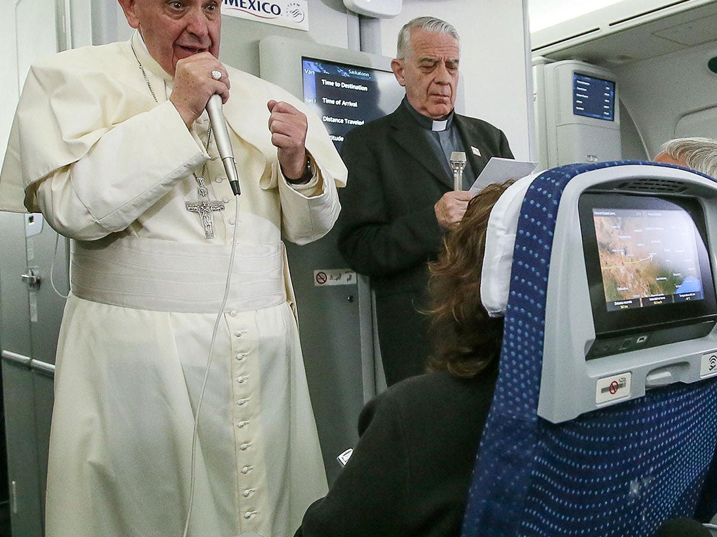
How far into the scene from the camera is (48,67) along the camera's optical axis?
2.06 meters

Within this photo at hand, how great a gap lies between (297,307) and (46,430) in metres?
1.14

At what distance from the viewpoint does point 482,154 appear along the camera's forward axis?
10.3 ft

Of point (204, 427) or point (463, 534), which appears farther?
point (204, 427)

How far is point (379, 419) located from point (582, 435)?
0.30 metres

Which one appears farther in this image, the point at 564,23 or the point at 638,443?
the point at 564,23

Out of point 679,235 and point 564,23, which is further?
point 564,23

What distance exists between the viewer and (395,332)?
298cm

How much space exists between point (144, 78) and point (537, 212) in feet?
4.87

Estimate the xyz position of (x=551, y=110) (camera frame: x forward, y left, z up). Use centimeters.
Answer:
(620, -161, 131)

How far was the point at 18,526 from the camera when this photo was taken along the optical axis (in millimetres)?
3775

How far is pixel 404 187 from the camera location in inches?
115

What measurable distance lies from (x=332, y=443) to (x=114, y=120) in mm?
1710

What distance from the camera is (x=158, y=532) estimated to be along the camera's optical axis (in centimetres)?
200

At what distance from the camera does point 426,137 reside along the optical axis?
9.84 feet

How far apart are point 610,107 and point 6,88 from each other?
4.67m

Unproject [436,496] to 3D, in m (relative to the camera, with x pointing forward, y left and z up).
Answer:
(1.14, -0.12, -0.35)

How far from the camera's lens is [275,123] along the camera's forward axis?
2059 millimetres

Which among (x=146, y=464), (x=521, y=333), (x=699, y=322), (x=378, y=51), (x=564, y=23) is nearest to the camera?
(x=521, y=333)

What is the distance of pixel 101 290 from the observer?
205 centimetres

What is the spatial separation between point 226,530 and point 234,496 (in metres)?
0.09

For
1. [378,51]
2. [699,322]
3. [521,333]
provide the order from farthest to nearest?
1. [378,51]
2. [699,322]
3. [521,333]

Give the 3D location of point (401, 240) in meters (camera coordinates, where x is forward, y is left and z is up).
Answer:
(2.78, -0.16, 0.10)
